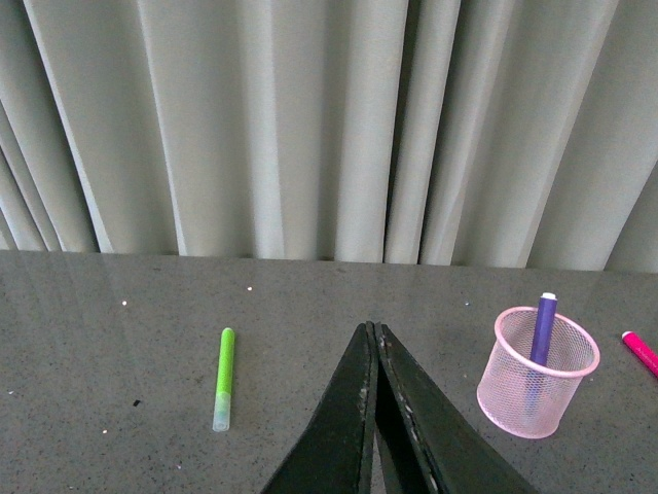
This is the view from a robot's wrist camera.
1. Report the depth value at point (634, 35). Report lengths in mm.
about 516 millimetres
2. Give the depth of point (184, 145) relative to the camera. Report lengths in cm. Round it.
about 56 centimetres
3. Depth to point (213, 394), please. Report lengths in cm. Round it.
about 42 centimetres
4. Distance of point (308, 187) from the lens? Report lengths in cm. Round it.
about 62 centimetres
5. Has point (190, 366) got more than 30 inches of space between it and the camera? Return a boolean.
false
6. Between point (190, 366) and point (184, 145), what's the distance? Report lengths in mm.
about 298 millimetres
